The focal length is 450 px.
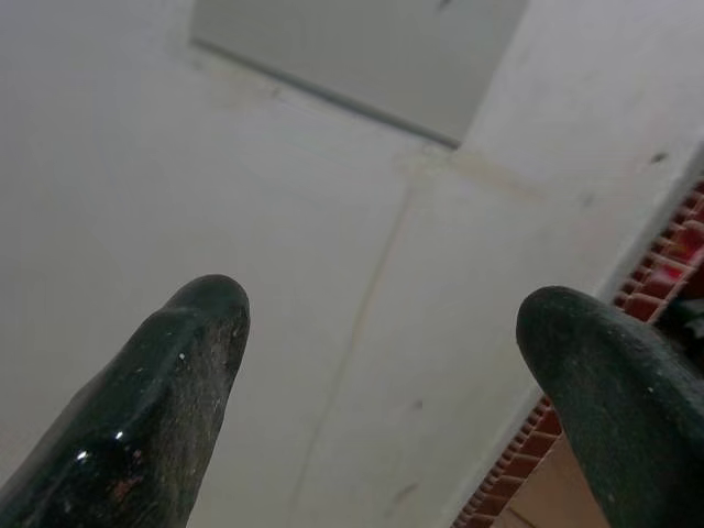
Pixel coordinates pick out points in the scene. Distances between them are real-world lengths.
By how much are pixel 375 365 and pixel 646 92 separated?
434mm

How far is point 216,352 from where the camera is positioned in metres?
0.081

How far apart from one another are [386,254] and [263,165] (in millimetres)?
170

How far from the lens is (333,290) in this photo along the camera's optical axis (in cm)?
54.3

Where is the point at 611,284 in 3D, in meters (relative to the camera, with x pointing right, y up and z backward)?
(0.309, -0.026, -0.541)

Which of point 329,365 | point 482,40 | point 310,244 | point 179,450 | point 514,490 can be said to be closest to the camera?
point 179,450

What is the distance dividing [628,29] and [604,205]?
0.175m

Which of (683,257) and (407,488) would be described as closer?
(683,257)

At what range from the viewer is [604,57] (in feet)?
1.374

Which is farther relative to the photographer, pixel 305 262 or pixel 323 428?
pixel 323 428

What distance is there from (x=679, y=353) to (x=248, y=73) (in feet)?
1.415

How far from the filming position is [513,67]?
42.0cm

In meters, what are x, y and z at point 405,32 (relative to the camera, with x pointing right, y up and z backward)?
(0.044, 0.210, -0.404)

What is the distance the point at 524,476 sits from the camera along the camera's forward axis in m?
0.713

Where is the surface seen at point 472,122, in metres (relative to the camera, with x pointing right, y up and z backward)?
(0.115, 0.140, -0.445)

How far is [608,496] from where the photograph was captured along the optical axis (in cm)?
7.3

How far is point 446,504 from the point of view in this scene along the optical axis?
761mm

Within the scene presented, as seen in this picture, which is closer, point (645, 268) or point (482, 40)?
point (482, 40)

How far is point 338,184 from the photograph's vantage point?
1.560 ft

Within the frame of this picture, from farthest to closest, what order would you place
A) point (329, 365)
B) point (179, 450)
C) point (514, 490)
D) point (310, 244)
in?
point (514, 490) → point (329, 365) → point (310, 244) → point (179, 450)

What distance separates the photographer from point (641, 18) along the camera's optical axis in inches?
15.90

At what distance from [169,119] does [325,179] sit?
16.6 centimetres

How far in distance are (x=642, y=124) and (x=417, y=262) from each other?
10.67 inches
